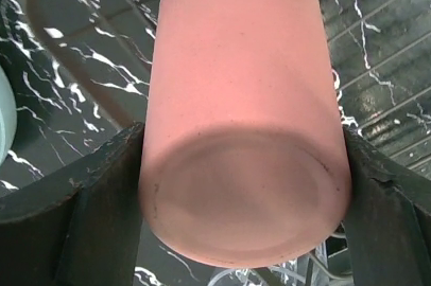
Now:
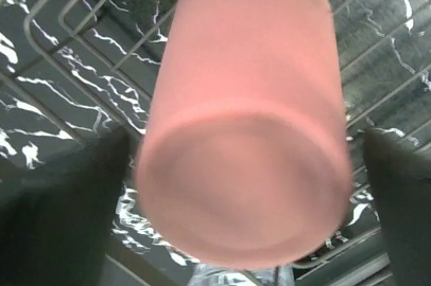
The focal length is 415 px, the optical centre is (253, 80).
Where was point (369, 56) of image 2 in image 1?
[427, 42]
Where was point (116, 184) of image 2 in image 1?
on the gripper
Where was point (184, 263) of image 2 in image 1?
hidden
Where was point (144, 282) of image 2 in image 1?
hidden
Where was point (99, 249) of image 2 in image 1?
on the gripper
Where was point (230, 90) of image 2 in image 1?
moved
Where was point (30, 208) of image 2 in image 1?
on the gripper
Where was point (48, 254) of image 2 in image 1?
on the gripper
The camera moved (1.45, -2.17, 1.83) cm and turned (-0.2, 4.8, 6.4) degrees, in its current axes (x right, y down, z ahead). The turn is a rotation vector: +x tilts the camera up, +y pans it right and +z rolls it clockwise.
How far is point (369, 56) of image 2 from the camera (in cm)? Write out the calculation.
In image 1: (427, 42)
Lens distortion: small
Without the rotation = (427, 42) rotated by (0.2, -4.8, -6.4) degrees = (382, 25)
Parallax in y = 25 - 56 = -31 px
Pixels from centre = 25 - 80 = -55 px
Depth = (focal length * move down - pixels from centre * move ahead) / parallax = (415 * (-2.17) - (-55) * 1.83) / (-31) = (-900.55 - (-100.65)) / (-31) = -799.9 / (-31) = 25.8 cm
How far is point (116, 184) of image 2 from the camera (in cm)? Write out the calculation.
In image 1: it moves with the camera, so can't triangulate
Depth ~ 13.4 cm
